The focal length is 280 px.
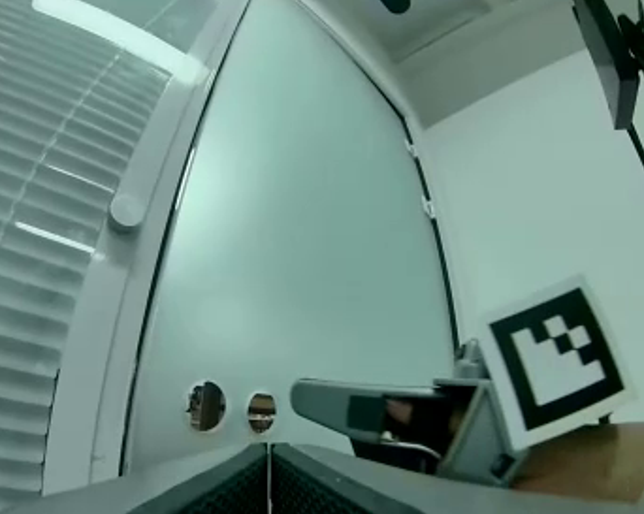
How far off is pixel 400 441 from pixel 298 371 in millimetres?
206

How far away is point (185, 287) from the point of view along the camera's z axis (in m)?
0.249

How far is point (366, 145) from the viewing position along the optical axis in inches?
30.08

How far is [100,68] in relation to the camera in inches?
9.73

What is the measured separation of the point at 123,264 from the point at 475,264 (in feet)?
3.915

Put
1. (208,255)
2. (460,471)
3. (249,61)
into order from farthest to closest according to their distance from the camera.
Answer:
(249,61)
(208,255)
(460,471)

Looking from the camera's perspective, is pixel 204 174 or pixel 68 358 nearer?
pixel 68 358

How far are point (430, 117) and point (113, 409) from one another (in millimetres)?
2035

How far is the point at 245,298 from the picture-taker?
0.301 meters

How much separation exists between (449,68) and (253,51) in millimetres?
1893

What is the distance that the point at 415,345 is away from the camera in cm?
59.7

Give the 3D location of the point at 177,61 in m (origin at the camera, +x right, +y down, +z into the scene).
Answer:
(-0.188, -0.287, 0.341)

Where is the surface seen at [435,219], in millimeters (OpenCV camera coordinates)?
(403, -138, 1014)

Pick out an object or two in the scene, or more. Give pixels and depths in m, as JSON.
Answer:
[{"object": "fittings", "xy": [262, 413], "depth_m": 0.262}]

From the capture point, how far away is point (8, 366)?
11.1 centimetres

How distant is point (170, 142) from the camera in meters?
0.281

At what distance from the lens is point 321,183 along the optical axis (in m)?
0.513

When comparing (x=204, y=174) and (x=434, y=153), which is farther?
(x=434, y=153)
